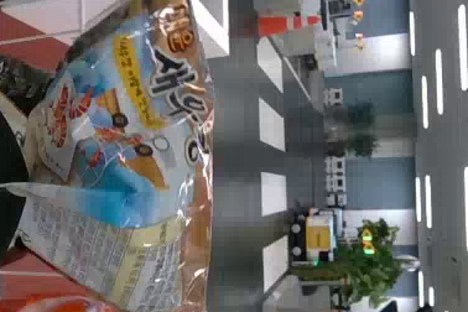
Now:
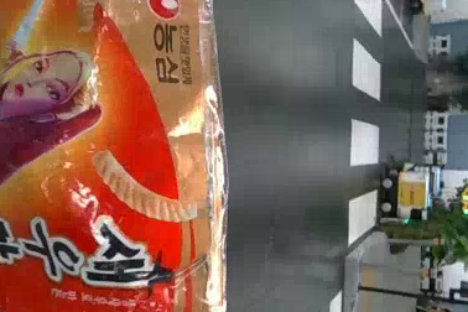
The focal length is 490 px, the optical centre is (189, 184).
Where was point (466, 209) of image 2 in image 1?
[366, 249]
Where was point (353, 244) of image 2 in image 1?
[269, 290]
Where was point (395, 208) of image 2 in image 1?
[304, 252]
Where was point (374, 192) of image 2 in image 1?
[284, 238]
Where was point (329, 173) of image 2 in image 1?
[244, 224]
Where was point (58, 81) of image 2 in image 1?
out of view
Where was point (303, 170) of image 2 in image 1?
[220, 224]
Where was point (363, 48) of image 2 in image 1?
[267, 105]
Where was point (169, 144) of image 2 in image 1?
out of view
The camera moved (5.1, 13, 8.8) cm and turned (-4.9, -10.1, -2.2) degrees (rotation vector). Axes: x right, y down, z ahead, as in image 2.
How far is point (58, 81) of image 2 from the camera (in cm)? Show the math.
Same point in image 1: out of view, so can't triangulate
Depth by eye ≈ 19.4 cm
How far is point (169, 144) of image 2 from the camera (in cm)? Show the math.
Same point in image 1: out of view, so can't triangulate
Depth by eye ≈ 20.1 cm
